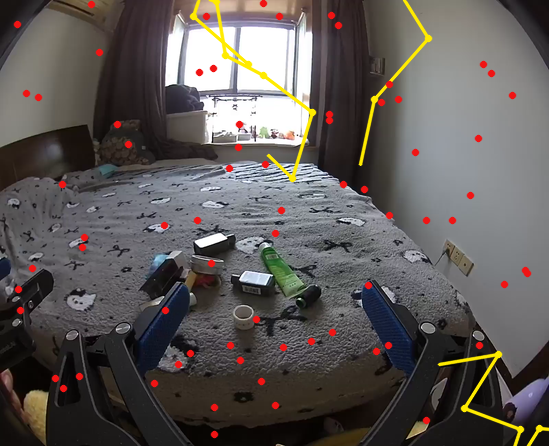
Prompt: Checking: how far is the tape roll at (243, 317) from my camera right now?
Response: about 0.316 m

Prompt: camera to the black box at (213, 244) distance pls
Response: about 0.478 m

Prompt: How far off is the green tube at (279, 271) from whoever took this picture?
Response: about 0.429 m

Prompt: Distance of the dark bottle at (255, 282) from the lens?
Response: about 0.369 m

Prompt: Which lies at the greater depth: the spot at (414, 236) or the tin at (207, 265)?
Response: the spot at (414, 236)

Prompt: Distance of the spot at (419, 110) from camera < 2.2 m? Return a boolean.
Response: true

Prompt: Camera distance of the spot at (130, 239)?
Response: about 0.527 m

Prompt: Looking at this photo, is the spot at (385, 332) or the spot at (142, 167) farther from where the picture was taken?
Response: the spot at (142, 167)

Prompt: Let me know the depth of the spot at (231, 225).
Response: about 0.620 m

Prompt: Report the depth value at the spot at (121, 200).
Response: about 0.790 m

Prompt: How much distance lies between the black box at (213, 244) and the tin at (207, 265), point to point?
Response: about 0.099 m

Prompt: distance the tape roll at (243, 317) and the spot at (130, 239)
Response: about 0.446 m

